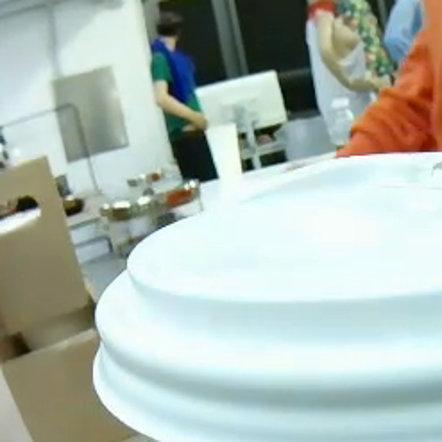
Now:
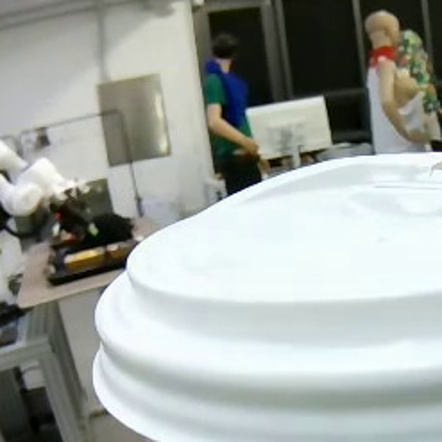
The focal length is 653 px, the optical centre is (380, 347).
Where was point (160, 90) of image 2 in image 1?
[114, 82]
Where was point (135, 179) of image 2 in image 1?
[93, 173]
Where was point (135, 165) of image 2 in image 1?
[93, 159]
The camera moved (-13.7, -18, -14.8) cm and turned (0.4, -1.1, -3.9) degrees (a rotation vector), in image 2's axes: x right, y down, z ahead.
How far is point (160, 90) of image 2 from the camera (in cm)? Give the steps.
In image 1: (114, 82)
Lens distortion: too large to triangulate
Depth ≈ 580.6 cm
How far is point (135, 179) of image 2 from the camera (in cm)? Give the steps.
In image 1: (93, 173)
Lens distortion: too large to triangulate
Depth ≈ 594.3 cm
